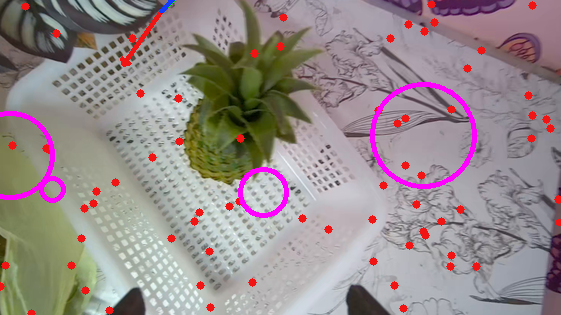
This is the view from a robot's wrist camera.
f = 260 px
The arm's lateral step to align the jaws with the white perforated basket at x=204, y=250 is 5.8 centimetres to the left.
